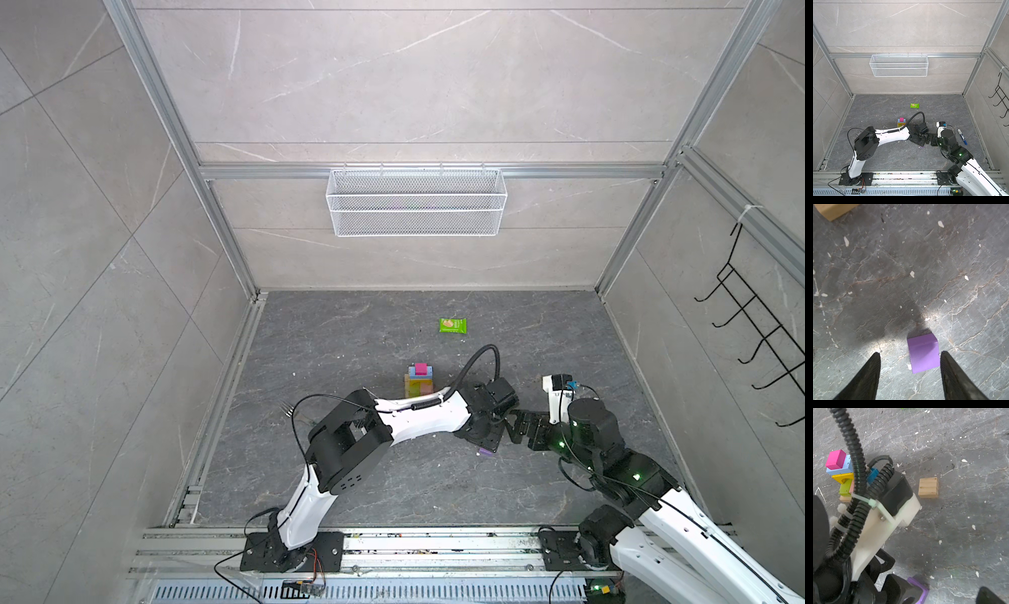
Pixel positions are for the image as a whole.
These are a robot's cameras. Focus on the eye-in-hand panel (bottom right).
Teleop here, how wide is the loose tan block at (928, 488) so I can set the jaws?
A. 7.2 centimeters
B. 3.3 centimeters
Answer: B
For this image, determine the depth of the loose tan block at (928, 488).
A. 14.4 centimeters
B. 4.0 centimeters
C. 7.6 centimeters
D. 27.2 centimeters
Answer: D
